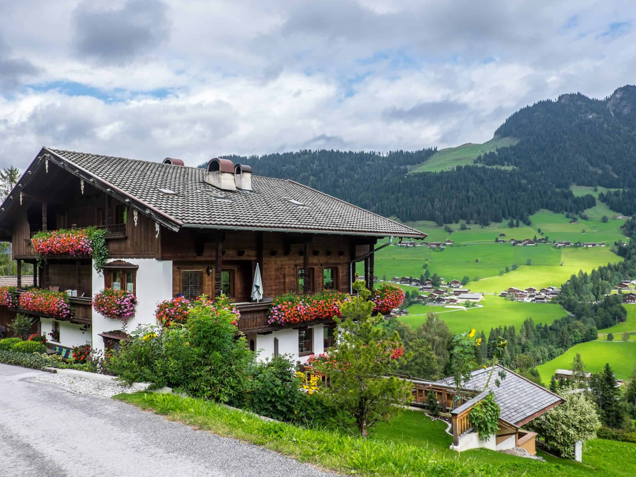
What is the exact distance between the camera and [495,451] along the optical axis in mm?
15091

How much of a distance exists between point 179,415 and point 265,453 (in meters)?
2.43

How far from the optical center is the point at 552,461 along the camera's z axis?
735 inches

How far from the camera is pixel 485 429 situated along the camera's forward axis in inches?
588

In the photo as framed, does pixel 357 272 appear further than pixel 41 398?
Yes

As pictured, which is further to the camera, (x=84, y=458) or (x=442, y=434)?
(x=442, y=434)

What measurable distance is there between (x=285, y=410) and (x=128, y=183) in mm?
10458

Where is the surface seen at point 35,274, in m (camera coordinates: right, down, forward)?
(-14.89, 1.92, 25.32)

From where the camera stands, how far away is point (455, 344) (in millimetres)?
17418

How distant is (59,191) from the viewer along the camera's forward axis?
2096cm

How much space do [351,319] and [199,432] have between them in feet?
12.6

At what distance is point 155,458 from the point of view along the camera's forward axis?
6.77m

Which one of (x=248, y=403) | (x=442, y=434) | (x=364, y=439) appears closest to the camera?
(x=364, y=439)

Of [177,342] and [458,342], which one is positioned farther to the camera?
[458,342]

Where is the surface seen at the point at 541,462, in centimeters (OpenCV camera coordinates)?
(708, 709, 1498)

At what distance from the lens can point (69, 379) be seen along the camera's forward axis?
13.1 metres

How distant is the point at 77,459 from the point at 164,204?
9393 mm

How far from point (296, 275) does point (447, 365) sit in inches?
261

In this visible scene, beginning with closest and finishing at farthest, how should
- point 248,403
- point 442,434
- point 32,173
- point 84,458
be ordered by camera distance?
1. point 84,458
2. point 248,403
3. point 442,434
4. point 32,173

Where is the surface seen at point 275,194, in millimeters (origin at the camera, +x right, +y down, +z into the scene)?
(-1891, -1958, 21333)

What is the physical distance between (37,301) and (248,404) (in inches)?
574

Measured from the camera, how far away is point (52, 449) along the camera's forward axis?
23.9 ft

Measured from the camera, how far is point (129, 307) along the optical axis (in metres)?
15.9
